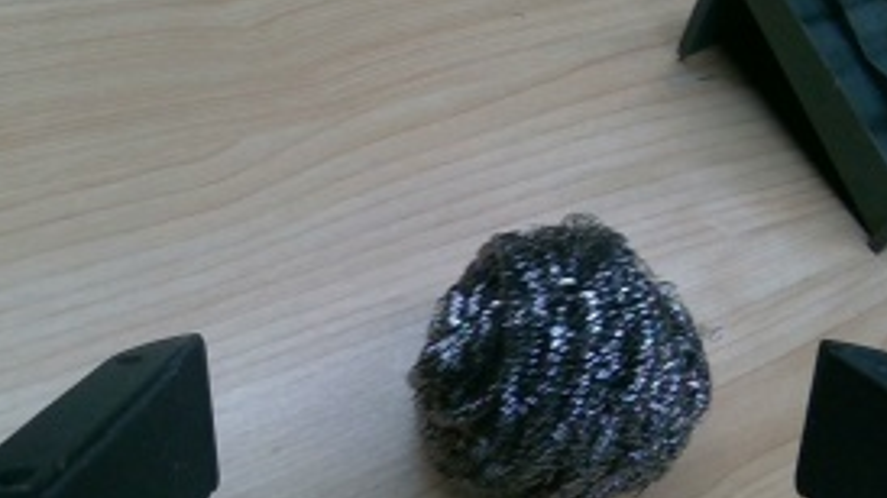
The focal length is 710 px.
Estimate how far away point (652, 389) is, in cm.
12.7
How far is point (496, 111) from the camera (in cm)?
22.2
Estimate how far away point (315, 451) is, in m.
0.17
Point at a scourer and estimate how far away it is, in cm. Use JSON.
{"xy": [558, 367], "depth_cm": 12.3}
